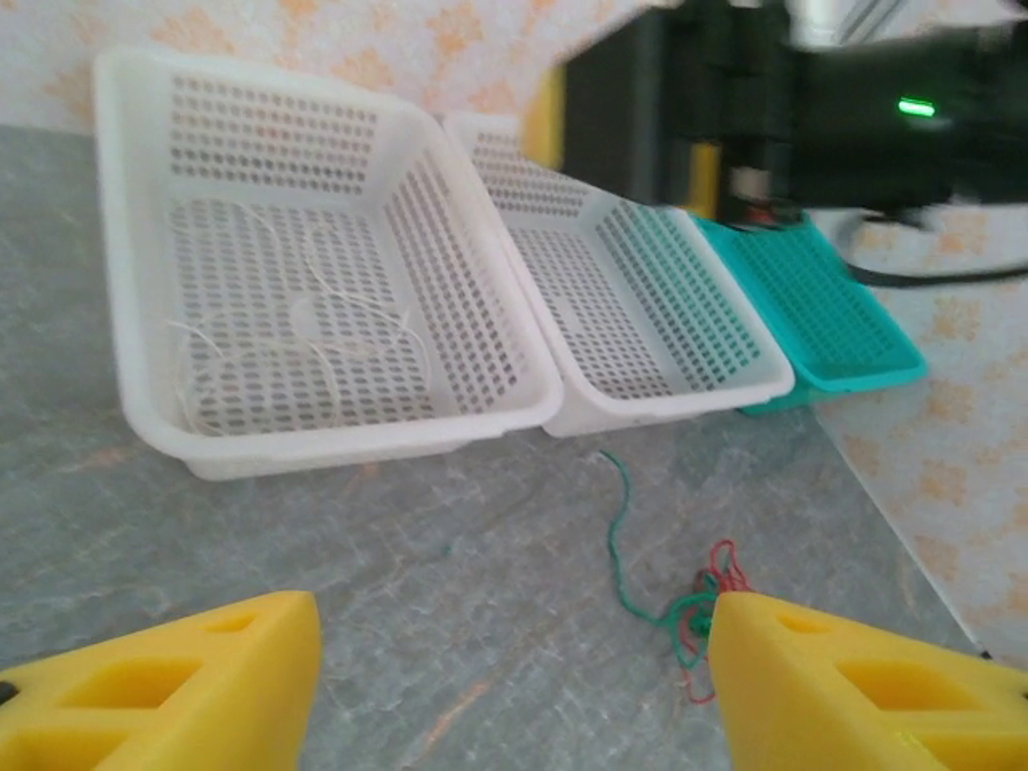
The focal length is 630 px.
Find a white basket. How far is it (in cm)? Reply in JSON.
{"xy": [318, 309], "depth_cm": 51.4}
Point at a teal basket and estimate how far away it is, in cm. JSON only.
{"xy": [844, 344], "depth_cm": 79.3}
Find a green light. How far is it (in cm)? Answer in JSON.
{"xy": [916, 108], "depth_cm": 19.5}
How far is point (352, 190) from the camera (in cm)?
59.8
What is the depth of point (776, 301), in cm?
85.7
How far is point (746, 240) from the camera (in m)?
0.891
